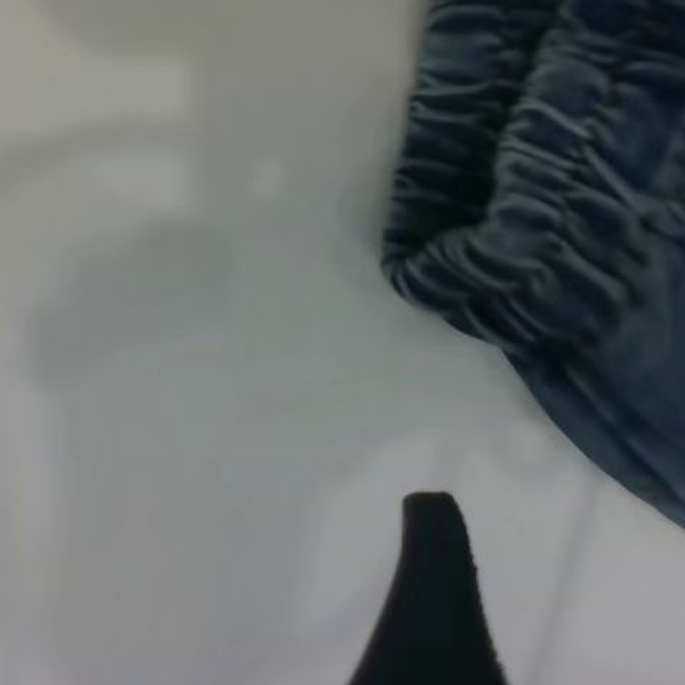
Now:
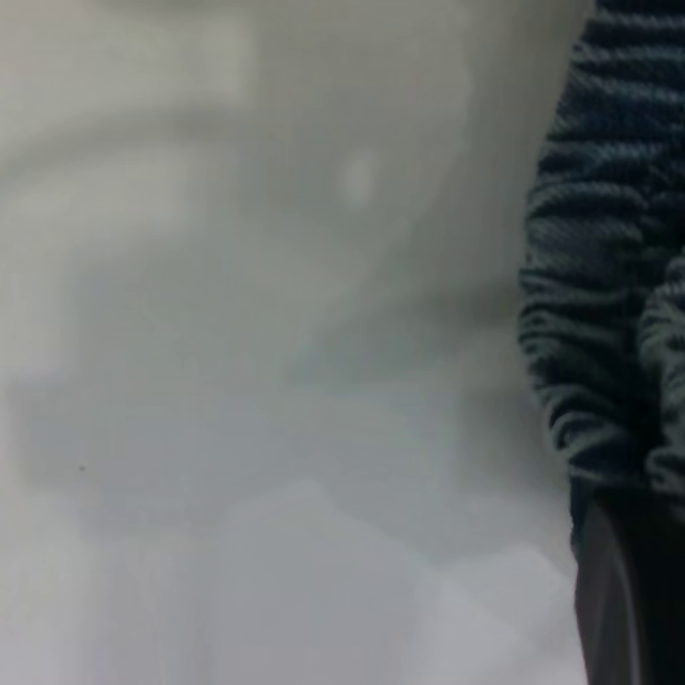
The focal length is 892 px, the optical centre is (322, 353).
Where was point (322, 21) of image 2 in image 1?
out of view
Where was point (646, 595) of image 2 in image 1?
on the gripper
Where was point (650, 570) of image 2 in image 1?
on the gripper
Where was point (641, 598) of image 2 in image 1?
on the gripper
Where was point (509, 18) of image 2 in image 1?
out of view
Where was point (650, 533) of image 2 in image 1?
on the gripper
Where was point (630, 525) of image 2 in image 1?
on the gripper
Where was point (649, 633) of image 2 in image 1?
on the gripper
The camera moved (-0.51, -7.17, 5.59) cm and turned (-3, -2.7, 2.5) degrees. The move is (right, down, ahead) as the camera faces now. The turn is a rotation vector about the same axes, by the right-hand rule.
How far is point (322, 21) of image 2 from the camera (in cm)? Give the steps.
Match in image 1: out of view, so can't triangulate
Depth by eye: about 15.5 cm
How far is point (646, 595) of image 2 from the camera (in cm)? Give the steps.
Match in image 1: it moves with the camera, so can't triangulate
Depth by eye: about 9.6 cm
